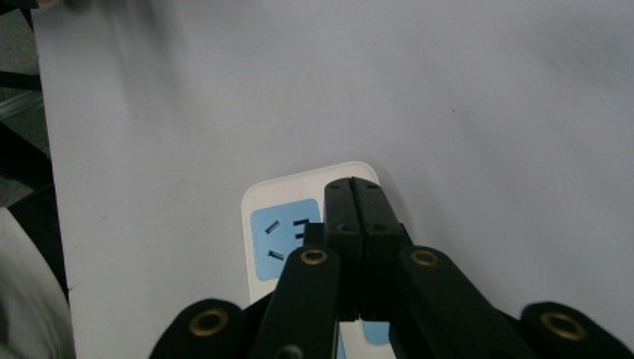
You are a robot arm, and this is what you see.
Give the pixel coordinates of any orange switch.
Not in frame
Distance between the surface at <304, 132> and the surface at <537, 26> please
16.1cm
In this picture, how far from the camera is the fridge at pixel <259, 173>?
Not in view
